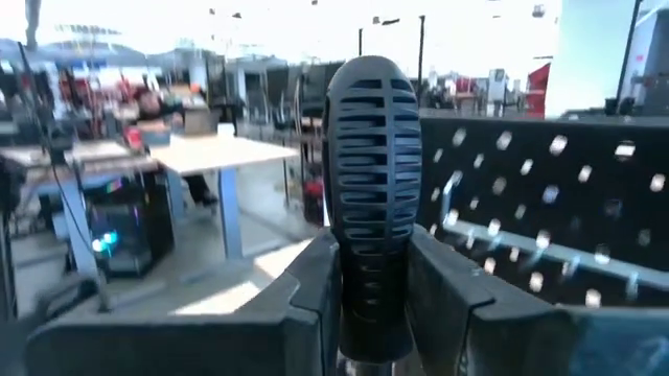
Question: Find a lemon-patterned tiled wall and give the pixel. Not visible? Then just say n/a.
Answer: n/a

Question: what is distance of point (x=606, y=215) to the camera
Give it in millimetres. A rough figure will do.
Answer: Looks like 155 mm.

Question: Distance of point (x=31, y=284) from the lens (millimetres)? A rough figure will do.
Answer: About 2034 mm from the camera.

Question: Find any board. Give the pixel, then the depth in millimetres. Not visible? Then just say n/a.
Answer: (x=544, y=209), 174 mm

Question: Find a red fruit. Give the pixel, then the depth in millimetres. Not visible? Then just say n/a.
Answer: n/a

